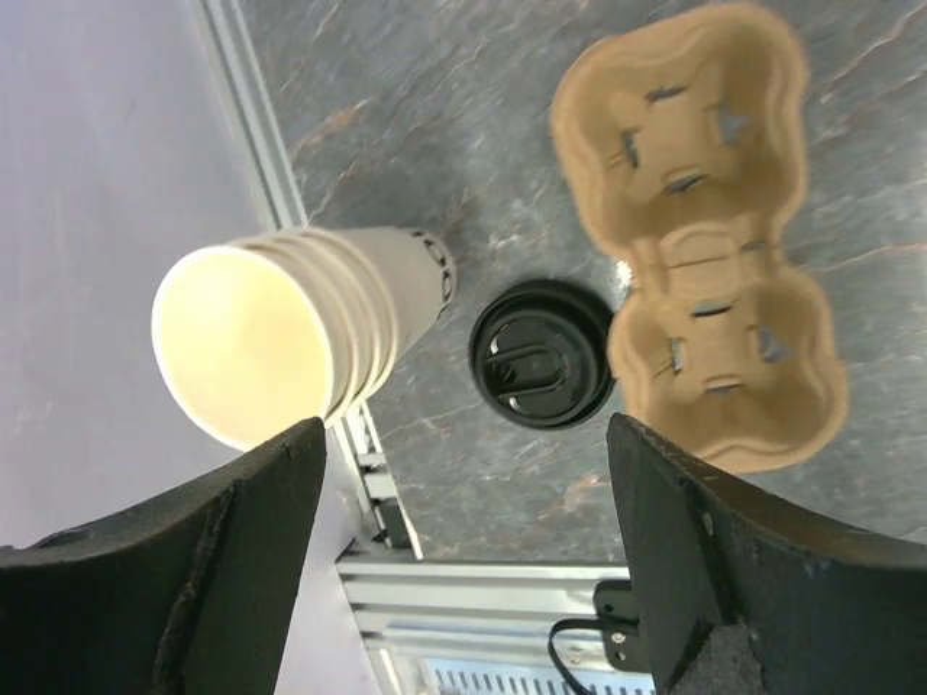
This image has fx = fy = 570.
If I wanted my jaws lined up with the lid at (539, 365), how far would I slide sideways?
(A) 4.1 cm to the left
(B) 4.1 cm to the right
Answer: B
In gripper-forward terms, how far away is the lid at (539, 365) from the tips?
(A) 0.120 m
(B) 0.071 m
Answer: A
